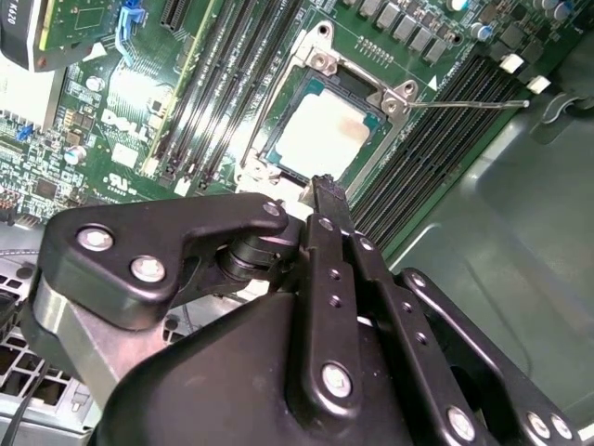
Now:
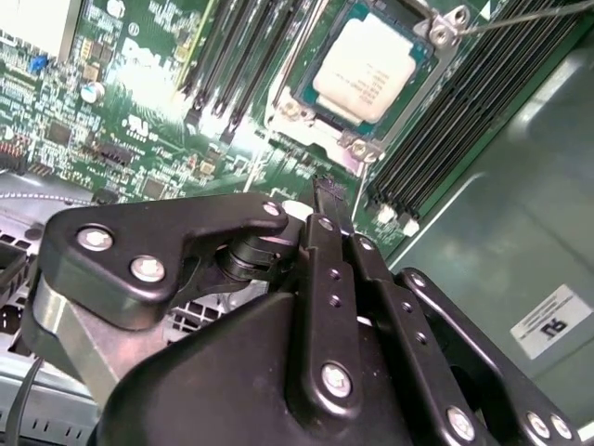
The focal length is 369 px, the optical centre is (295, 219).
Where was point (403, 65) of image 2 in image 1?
[358, 131]
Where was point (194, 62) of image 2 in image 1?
[167, 130]
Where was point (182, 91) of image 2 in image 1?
[156, 157]
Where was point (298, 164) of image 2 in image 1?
hidden
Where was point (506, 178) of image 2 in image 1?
[455, 232]
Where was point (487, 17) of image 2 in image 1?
[434, 88]
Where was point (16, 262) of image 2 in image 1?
[5, 310]
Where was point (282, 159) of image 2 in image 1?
hidden
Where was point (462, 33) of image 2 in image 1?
[411, 104]
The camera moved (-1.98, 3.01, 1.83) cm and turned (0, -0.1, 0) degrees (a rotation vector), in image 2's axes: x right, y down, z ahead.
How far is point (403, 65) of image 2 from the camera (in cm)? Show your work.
Same point in image 1: (358, 131)
Lens distortion: small
With the camera's turn undone = (358, 131) rotated by (0, 0.1, 0) degrees = (359, 131)
Parallax in y = 131 - 65 = 66 px
Pixels from centre = 131 - 219 = -88 px
Depth = (focal length · move down - pixels from centre · move ahead) / parallax = (369 · 3.01 - (-88) · 1.83) / 66 = (1110.69 - (-161.04)) / 66 = 1271.73 / 66 = 19.3 cm
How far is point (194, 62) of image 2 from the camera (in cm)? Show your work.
Same point in image 1: (167, 130)
Lens distortion: small
With the camera's turn undone = (167, 130) rotated by (0, 0.1, 0) degrees = (168, 130)
Parallax in y = 130 - 62 = 68 px
Pixels from centre = 130 - 219 = -89 px
Depth = (focal length · move down - pixels from centre · move ahead) / parallax = (369 · 3.01 - (-89) · 1.83) / 68 = (1110.69 - (-162.87)) / 68 = 1273.56 / 68 = 18.7 cm
